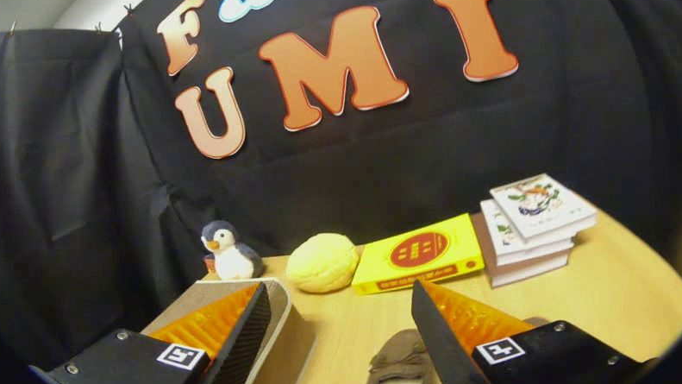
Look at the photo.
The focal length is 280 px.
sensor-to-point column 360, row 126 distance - 71 cm
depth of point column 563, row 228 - 38 cm
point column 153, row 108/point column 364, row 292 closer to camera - point column 364, row 292
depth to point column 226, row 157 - 88 cm
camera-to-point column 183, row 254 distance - 103 cm
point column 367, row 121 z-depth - 70 cm
